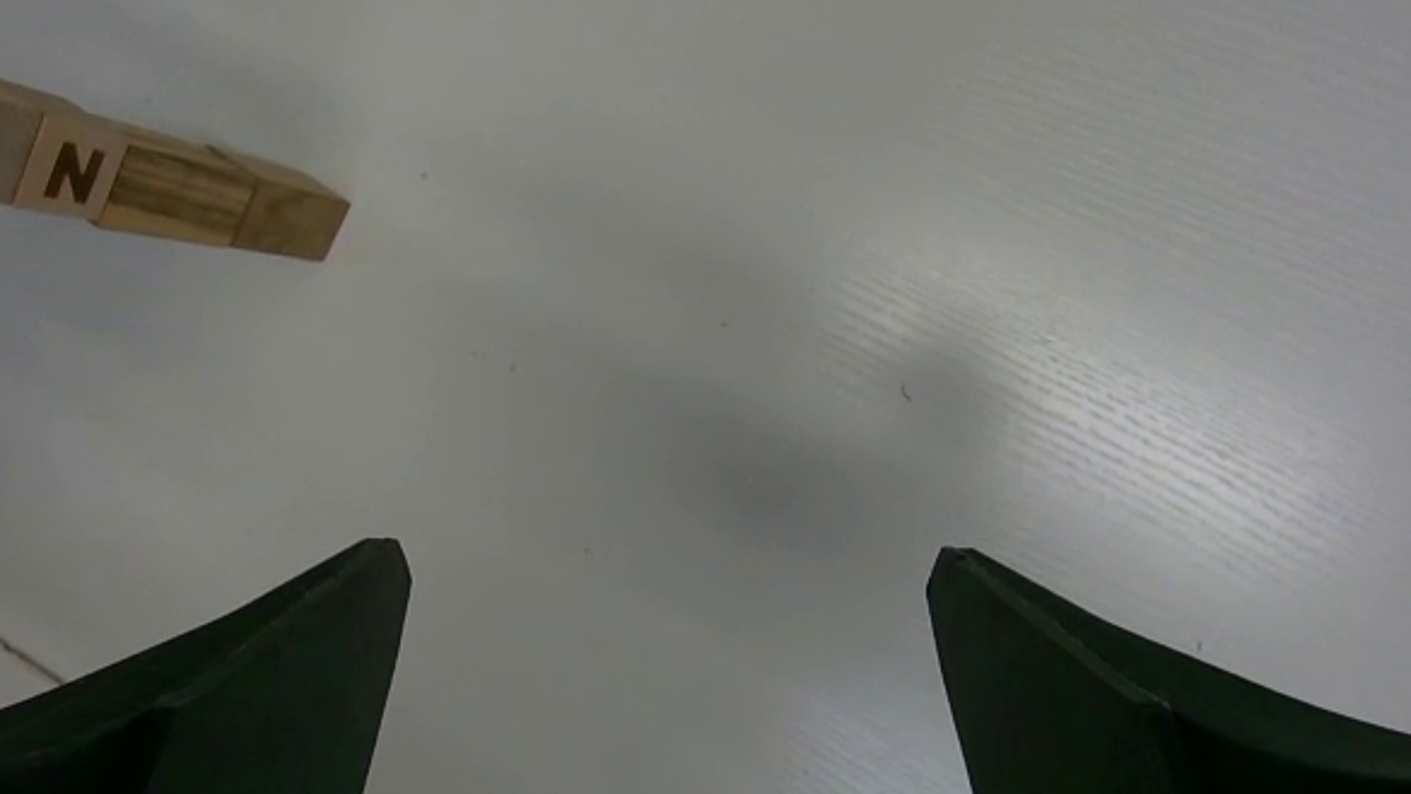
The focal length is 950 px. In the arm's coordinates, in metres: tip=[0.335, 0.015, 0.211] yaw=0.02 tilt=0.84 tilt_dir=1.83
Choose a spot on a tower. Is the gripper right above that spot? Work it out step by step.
Tower: at (131, 184)
Going straight down, the gripper lands at: (821, 463)
Offset right in the image ≈ -0.212 m
Offset up in the image ≈ 0.098 m
Image right, in the arm's axes = (cos(yaw), sin(yaw)) = (cos(0.02), sin(0.02)) = (1.000, 0.020)
Image up, in the arm's axes = (-sin(yaw), cos(yaw)) = (-0.020, 1.000)
Move = offset right * image right + offset up * image up = -0.212 * (1.000, 0.020) + 0.098 * (-0.020, 1.000) = (-0.214, 0.094) m
New position = tip + move = (0.335, 0.015) + (-0.214, 0.094) = (0.121, 0.109) m
Length of the move = sqrt((-0.214)^2 + 0.094^2) = 0.234 m
Lined up (within 0.02 m)? 0.234 >= 0.02, so no
